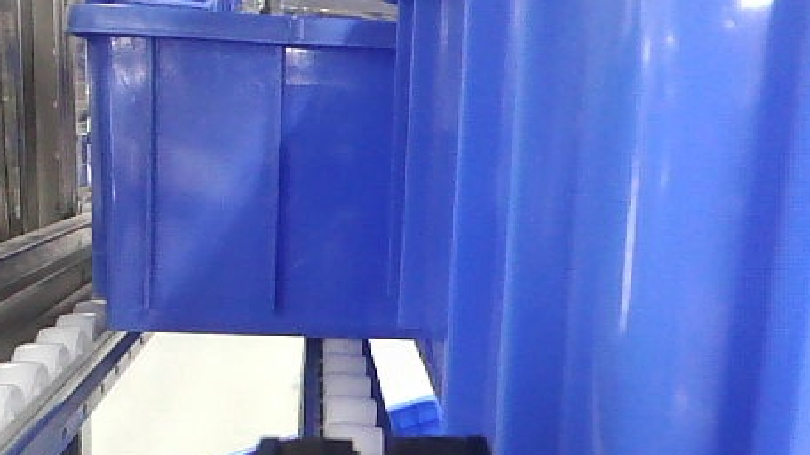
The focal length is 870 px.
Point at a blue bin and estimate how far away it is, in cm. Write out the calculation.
Location: (247, 155)
Edges: (234, 330), (237, 14)
Span in the image = sqrt((237 - 234)^2 + (330 - 14)^2) = 316 px
Physical span ≈ 18.1 cm
Depth = focal length * physical span / span in the image = 870 * 18.1 / 316 = 49.8 cm
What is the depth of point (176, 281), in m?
0.512
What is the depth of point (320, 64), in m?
0.493
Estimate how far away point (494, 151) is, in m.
0.236
